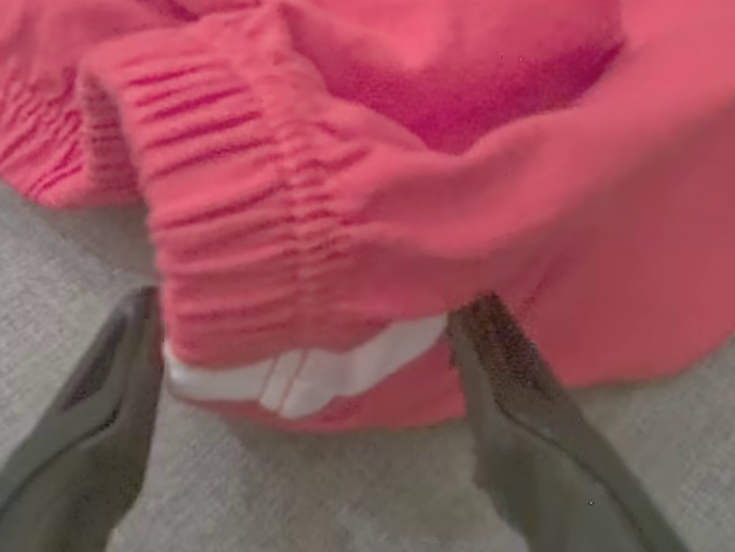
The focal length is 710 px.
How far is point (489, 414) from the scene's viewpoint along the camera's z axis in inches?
3.37

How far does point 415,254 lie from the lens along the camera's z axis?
0.090m

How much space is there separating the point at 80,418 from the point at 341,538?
6.1cm

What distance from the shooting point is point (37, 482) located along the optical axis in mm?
70

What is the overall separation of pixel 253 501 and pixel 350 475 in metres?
0.018

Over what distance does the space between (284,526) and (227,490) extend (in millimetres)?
12

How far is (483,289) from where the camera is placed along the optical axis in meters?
0.099

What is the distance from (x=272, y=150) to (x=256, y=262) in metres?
0.014

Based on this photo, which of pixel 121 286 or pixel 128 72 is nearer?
pixel 128 72

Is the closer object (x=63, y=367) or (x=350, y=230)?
(x=350, y=230)

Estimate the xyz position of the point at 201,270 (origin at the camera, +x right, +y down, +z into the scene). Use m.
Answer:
(-0.020, -0.001, 0.083)

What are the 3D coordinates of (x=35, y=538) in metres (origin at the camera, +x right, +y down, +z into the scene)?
(-0.031, 0.025, 0.065)

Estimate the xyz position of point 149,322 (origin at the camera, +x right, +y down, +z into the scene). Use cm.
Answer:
(-2.9, 0.6, 9.4)

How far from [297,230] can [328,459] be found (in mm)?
60

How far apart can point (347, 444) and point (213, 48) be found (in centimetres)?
7.6

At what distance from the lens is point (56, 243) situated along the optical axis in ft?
0.477

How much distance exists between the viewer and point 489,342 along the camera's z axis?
94 mm

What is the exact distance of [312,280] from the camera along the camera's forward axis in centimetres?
8.7

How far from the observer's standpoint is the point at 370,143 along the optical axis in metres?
0.088

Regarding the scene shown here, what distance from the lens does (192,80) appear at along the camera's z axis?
8.7 centimetres
